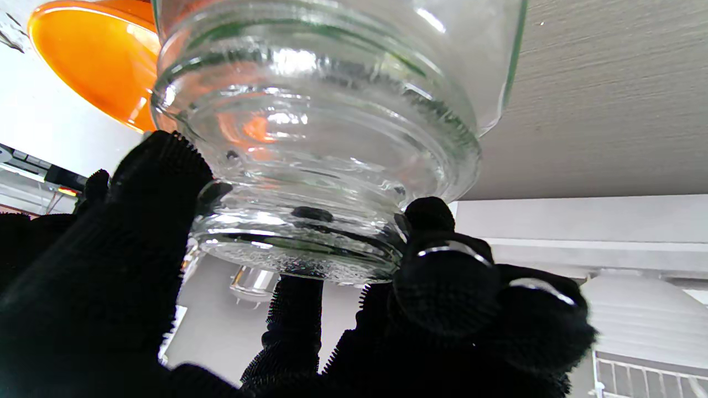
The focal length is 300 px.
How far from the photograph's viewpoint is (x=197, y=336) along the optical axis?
512 millimetres

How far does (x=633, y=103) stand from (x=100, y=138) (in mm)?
686

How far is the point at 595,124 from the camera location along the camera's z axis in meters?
0.250

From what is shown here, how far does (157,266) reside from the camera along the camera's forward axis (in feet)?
0.205

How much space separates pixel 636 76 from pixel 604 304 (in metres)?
0.213

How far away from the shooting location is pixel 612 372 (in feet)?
0.871

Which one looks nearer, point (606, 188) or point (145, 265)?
point (145, 265)

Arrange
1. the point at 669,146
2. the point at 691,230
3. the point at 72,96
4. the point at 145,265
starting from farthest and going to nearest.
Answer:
the point at 72,96, the point at 691,230, the point at 669,146, the point at 145,265

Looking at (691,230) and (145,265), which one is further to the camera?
(691,230)

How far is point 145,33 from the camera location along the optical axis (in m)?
0.251

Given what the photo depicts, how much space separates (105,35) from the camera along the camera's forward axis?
0.787 feet

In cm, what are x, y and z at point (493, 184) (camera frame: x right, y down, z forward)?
(18.8, -3.3, 38.5)

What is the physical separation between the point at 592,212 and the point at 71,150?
86.4cm

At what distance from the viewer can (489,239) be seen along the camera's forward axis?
0.385 metres

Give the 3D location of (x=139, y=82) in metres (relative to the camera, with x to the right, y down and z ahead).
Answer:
(-0.195, -0.122, 0.283)

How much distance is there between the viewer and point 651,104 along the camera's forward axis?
0.219 metres

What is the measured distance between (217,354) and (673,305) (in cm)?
55.5

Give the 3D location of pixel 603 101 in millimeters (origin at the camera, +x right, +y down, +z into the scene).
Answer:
(195, -83, 227)

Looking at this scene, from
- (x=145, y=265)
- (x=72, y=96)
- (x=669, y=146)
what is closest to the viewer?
(x=145, y=265)

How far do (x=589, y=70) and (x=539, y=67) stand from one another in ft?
0.106

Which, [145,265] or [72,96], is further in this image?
[72,96]

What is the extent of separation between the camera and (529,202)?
1.274ft

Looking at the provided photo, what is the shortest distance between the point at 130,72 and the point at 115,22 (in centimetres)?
4.7
